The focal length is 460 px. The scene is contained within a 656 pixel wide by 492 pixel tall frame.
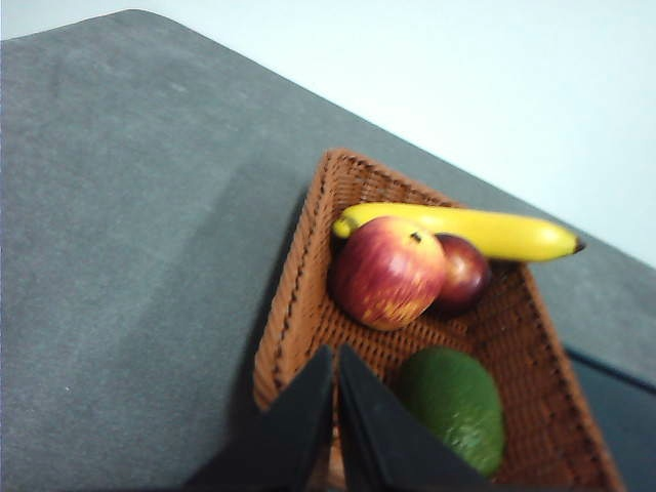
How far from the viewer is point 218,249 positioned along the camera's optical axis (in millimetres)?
322

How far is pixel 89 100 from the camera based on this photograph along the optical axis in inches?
15.36

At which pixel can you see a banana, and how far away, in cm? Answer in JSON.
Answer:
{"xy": [461, 231], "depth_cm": 37.8}

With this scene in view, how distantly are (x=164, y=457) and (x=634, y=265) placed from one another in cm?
79.4

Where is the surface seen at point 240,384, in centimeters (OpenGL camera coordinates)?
(-5.1, -7.4, -24.8)

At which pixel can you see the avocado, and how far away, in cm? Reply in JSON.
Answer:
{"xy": [456, 409], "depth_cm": 23.1}

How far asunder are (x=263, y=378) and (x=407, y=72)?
563mm

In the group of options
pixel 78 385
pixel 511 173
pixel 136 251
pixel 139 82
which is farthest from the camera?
pixel 511 173

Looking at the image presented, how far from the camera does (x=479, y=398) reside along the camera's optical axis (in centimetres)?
23.8

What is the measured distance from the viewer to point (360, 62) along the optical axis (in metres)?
0.644

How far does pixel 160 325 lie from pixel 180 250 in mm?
65

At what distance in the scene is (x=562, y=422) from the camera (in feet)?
0.892

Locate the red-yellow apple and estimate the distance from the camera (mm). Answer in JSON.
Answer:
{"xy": [388, 271], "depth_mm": 282}

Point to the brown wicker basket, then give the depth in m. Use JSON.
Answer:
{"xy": [292, 292], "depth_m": 0.230}

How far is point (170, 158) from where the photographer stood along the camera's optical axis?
1.250ft

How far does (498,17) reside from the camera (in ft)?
1.963

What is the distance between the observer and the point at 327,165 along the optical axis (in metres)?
0.366

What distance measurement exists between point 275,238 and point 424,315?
13.2 centimetres

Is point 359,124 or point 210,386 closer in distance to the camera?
point 210,386

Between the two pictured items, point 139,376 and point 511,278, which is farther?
point 511,278

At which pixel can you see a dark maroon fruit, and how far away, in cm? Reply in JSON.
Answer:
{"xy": [466, 271], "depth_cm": 33.3}

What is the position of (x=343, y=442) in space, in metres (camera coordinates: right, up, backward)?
(0.002, -0.045, -0.108)
